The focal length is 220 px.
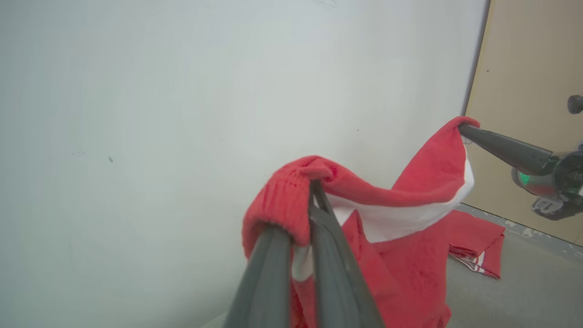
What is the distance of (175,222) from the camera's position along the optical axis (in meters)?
0.402

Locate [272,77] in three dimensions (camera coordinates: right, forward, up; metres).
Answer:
(-0.037, 0.445, 0.160)

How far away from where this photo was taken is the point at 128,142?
0.328m

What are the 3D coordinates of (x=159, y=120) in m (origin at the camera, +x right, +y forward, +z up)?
(-0.206, 0.346, 0.057)

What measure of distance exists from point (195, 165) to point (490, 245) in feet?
2.021

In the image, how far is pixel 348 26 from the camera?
0.531 m

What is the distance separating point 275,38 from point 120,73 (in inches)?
10.58

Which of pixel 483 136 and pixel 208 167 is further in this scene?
pixel 208 167

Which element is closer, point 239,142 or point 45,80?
point 45,80

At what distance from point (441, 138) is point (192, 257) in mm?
466

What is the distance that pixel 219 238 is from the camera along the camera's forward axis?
18.41 inches

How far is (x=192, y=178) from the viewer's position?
0.401 meters

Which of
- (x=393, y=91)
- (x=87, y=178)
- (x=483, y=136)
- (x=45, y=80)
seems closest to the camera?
(x=483, y=136)

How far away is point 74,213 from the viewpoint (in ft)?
1.010

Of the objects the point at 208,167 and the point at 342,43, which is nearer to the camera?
the point at 208,167

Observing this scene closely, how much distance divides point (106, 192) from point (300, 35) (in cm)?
44.7

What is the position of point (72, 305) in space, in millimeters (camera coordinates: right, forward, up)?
(-350, 330, -239)

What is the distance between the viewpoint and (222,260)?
1.589 ft

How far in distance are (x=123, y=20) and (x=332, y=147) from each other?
1.625 ft

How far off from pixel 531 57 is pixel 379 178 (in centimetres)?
78.2

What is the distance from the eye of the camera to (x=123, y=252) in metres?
0.361

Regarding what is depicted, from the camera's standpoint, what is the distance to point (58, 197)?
0.293 m

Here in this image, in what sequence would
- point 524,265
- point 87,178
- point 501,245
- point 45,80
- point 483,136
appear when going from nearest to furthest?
point 483,136
point 45,80
point 87,178
point 524,265
point 501,245
